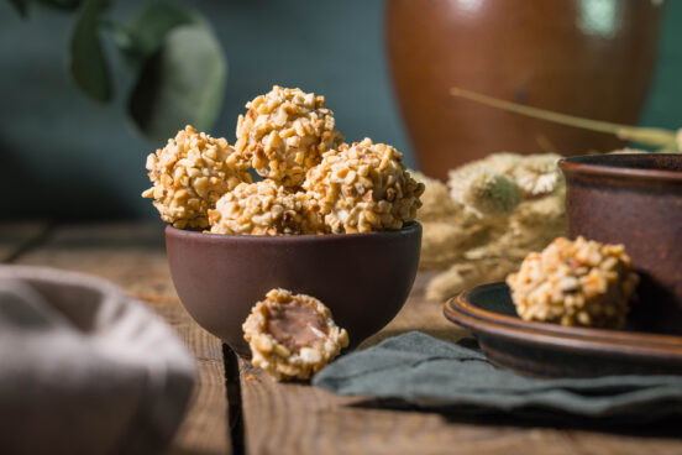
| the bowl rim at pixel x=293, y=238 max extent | 8.3 cm |
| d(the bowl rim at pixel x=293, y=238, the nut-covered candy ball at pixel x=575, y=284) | 9.2 cm |
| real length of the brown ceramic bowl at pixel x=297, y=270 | 7.7 cm |
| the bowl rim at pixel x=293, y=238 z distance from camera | 41.8 cm |
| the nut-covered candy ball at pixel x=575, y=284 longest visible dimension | 3.6 cm |
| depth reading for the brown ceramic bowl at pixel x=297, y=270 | 42.0 cm |
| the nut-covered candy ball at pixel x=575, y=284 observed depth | 37.4 cm |
